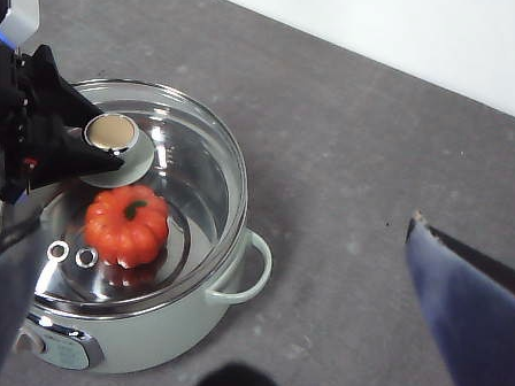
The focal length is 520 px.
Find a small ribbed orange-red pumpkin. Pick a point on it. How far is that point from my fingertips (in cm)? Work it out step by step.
Where the fingertips would meet: pixel (227, 231), depth ≈ 13.4 cm
Small ribbed orange-red pumpkin: pixel (127, 223), depth ≈ 47.9 cm
Forward = object depth − fingertip depth = 47.9 − 13.4 = 34.5 cm
Right of the fingertips ≈ -9.3 cm
Down from the fingertips ≈ 5.9 cm
Straight-line distance = √(forward² + right² + down²) = √(34.5² + (-9.3)² + 5.9²) = 36.2 cm
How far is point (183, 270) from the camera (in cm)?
53.2
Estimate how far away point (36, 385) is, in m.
0.48
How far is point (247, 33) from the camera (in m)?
0.86
